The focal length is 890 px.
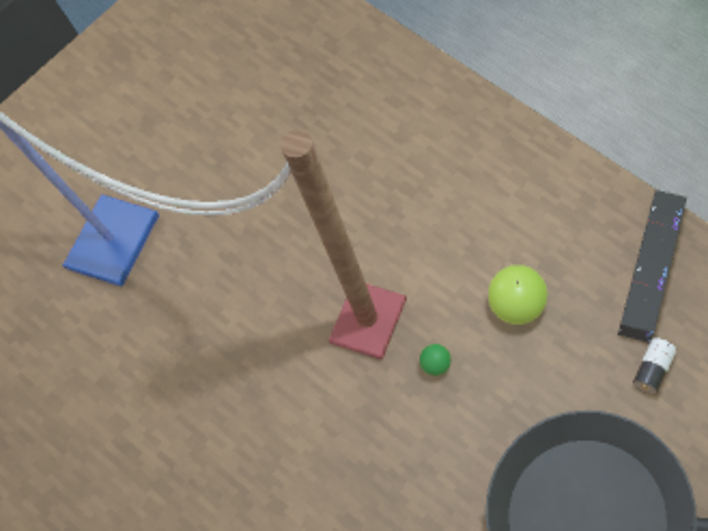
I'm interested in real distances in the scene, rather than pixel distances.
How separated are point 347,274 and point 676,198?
45.3 cm

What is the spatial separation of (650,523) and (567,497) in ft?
0.335

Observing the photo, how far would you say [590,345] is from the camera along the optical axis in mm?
1091

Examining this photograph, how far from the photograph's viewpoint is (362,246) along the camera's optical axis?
1.203 m

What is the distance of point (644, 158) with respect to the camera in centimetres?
223.0

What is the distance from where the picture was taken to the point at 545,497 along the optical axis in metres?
1.016

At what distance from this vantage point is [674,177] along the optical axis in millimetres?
2193

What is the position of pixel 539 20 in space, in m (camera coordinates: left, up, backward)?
(-0.516, 0.674, -2.462)

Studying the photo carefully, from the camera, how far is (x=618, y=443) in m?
1.023

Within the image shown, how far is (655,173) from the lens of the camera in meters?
2.207

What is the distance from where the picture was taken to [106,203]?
4.189ft

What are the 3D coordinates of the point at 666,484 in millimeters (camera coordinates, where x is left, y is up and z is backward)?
(-366, -257, -987)

